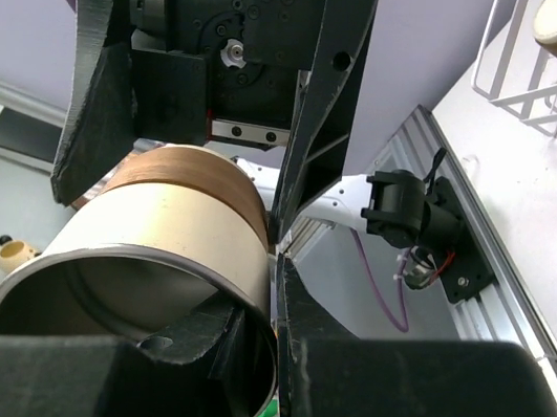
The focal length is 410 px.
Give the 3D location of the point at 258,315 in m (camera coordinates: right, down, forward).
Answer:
(-0.005, 0.028, 0.107)

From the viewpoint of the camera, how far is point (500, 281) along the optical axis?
1.582 feet

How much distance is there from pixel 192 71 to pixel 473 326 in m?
0.454

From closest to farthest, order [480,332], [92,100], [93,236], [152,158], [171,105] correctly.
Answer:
[93,236] < [152,158] < [92,100] < [171,105] < [480,332]

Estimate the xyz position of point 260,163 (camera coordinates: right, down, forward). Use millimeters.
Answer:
(-34, -86, 802)

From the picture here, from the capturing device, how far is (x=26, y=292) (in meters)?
0.120

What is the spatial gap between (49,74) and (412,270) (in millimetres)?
690

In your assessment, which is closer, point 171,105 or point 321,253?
point 171,105

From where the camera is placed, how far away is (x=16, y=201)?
2.522 metres

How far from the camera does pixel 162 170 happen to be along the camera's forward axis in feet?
0.445

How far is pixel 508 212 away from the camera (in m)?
0.512

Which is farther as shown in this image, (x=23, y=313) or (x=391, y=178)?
(x=391, y=178)

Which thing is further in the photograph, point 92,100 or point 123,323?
point 92,100

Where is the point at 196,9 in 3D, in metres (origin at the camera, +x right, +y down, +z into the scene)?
(-0.042, -0.102, 0.212)

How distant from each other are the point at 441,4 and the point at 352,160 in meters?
0.324

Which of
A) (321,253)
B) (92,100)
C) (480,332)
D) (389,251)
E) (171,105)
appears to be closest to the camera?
(92,100)

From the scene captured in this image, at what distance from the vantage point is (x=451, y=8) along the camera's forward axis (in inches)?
25.77

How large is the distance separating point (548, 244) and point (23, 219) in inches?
108.18

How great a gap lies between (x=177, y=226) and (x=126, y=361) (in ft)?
0.256

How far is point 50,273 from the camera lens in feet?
0.422

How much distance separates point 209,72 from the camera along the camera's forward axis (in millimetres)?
218

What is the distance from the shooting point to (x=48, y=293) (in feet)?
0.421

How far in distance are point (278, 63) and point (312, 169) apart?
0.181ft
